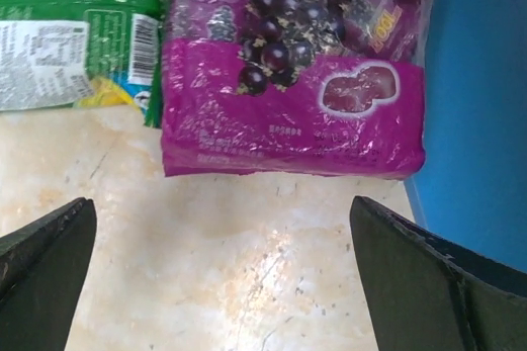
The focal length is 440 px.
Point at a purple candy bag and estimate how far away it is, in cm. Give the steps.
Location: (298, 21)
Opposite edges: (166, 37), (424, 39)
Span in pixels = √((424 − 166)² + (39 − 37)²) = 258 px
Real span ≈ 12.9 cm
Depth = focal length × real span / span in pixels = 440 × 12.9 / 258 = 22.0 cm
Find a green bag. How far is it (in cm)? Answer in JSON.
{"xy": [24, 32], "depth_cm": 22.9}
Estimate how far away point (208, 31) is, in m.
0.209
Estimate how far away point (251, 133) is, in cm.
20.8
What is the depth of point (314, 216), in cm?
27.4
